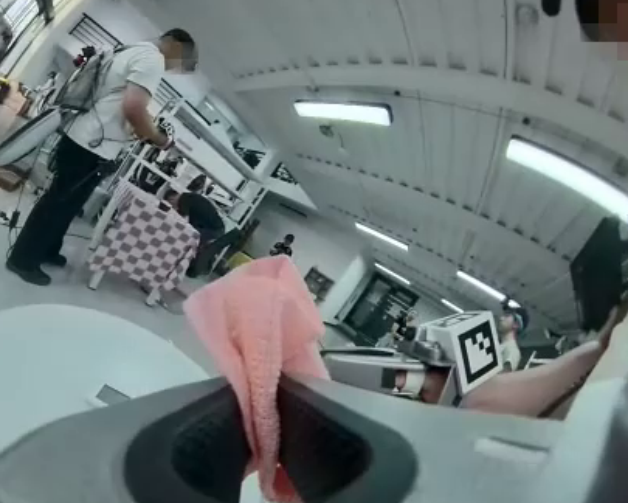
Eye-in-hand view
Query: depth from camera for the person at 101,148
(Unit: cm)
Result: Approximately 89.1 centimetres.
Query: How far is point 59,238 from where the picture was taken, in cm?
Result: Approximately 99.1 centimetres.
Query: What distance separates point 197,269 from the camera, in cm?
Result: Approximately 188.5 centimetres.
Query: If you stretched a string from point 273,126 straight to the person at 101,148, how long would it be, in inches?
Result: Approximately 138.2 inches.
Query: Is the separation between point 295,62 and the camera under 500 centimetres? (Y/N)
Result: Y.
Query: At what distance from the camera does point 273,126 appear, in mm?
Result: Approximately 3938 millimetres.
